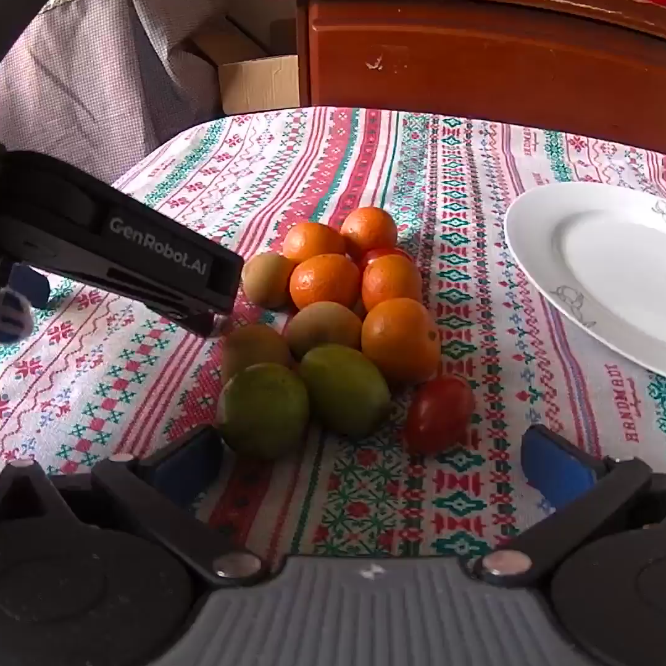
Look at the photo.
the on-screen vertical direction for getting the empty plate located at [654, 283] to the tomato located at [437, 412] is down
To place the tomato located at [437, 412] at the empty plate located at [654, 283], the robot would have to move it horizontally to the right in the image.
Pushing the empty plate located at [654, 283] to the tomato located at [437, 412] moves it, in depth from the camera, closer
